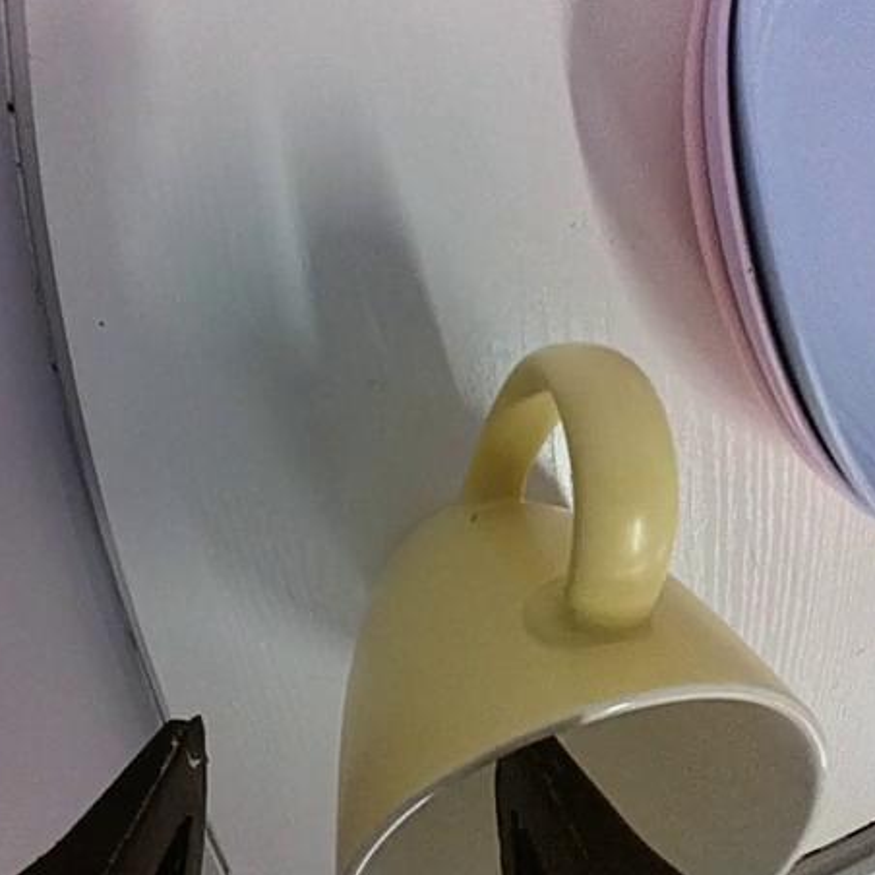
Ignoring sideways offset, the blue plate at pixel column 860, row 57 is ahead of the fingertips along the approach axis by 93 millimeters.
The yellow mug at pixel column 529, row 620 sits 35 millimeters from the gripper's fingertips.
The vertical component of the blue plate at pixel column 860, row 57's offset from the gripper axis, in the wrist image, is 123 millimeters up.
The side of the gripper that the blue plate at pixel column 860, row 57 is on is the right.
